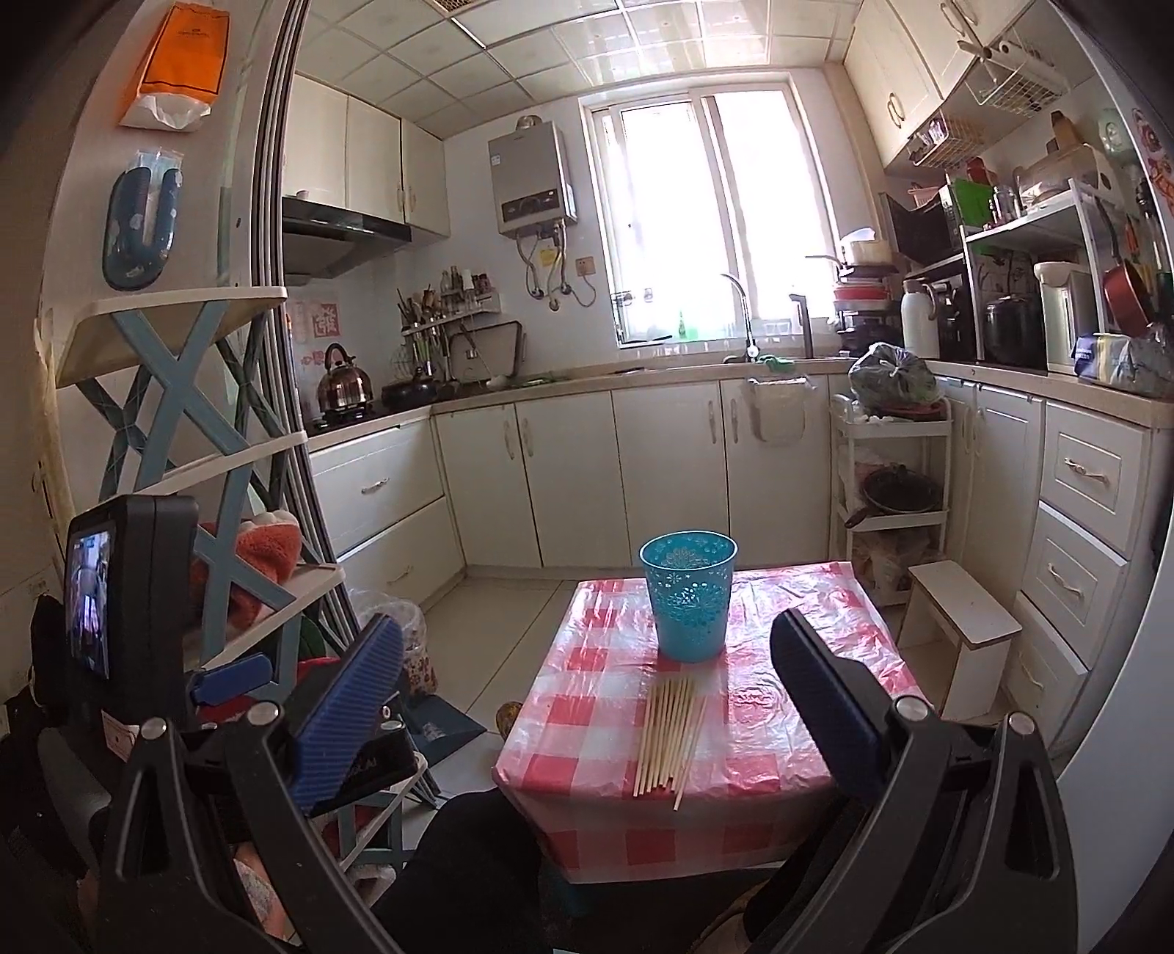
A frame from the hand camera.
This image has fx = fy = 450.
The width of the upright blue perforated cup at (688, 595) is 111 millimeters.
Looking at the red-and-white checked cloth at (771, 734) and the small white stool at (962, 610), the one further back is the small white stool.
